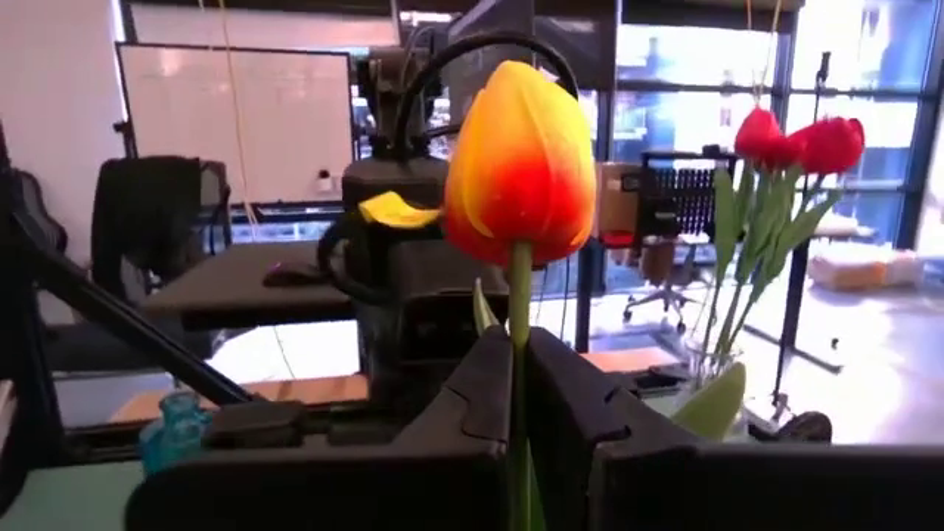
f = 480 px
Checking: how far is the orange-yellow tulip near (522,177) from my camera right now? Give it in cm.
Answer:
9.5
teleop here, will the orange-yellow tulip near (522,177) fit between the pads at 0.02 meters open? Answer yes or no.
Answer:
no
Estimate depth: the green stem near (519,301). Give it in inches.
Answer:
3.9
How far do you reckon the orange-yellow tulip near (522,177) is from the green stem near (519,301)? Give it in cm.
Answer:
2.5
